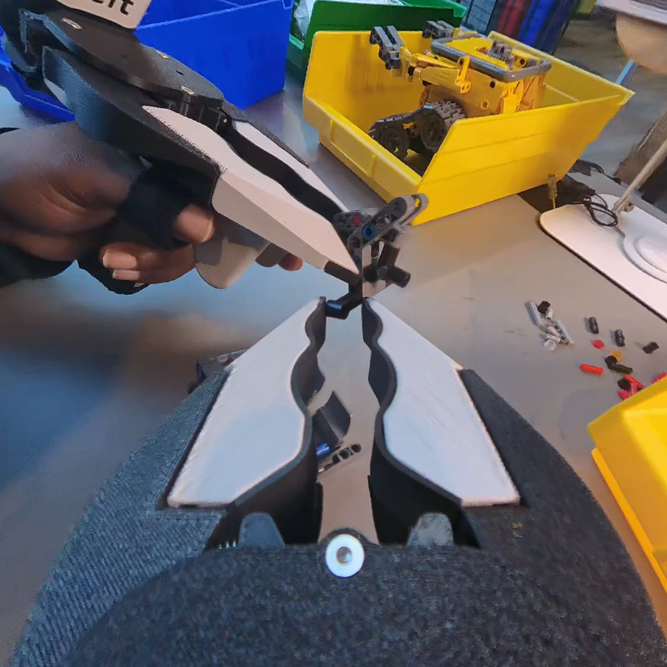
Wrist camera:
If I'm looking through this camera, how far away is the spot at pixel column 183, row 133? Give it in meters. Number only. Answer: 0.132
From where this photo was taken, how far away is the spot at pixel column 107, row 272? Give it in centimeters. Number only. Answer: 20.3
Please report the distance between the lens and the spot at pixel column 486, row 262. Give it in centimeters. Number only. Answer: 31.8
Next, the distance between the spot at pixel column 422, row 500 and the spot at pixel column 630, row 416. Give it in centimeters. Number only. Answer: 17.0
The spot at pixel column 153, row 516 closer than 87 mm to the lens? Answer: Yes.
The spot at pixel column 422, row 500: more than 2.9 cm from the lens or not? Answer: Yes.
